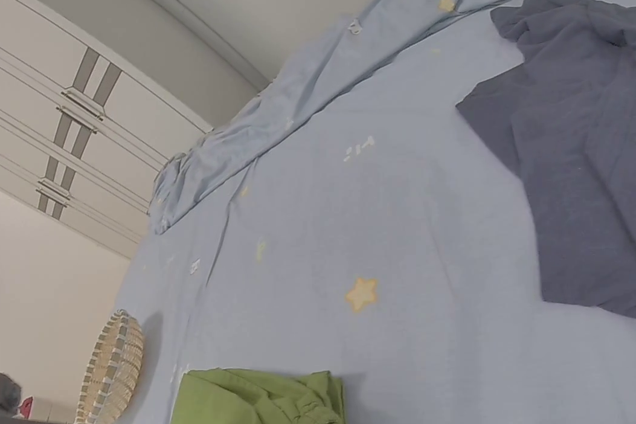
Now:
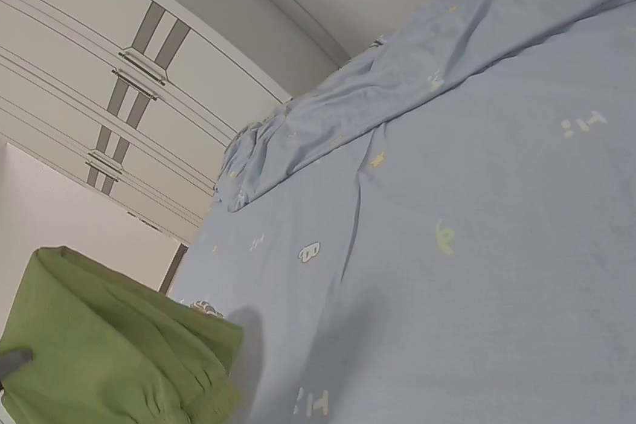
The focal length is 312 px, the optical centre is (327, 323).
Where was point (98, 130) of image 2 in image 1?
[46, 161]
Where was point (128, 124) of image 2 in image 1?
[73, 155]
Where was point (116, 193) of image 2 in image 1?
[66, 217]
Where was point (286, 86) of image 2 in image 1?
[209, 119]
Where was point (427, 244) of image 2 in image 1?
[250, 255]
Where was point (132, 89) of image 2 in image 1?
[75, 124]
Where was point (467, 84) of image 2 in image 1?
[311, 121]
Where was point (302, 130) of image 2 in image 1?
[206, 164]
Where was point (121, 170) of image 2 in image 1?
[68, 197]
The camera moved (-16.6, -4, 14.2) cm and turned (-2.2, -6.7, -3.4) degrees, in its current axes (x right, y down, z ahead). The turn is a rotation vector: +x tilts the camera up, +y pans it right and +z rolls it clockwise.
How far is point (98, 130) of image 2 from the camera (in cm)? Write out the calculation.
In image 1: (46, 161)
Lens distortion: too large to triangulate
Depth by eye ≈ 128.9 cm
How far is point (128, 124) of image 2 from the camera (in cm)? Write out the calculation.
In image 1: (73, 155)
Lens distortion: too large to triangulate
Depth by eye ≈ 125.0 cm
